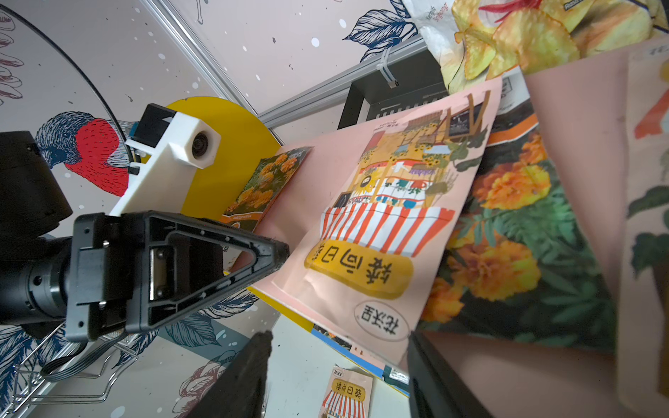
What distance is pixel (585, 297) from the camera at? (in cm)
7.8
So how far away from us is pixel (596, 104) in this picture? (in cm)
12.0
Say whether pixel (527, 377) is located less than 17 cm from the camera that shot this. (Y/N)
Y
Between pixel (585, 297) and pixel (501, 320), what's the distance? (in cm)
2.6
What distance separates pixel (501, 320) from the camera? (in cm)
8.7
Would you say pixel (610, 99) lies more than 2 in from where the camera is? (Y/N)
Y
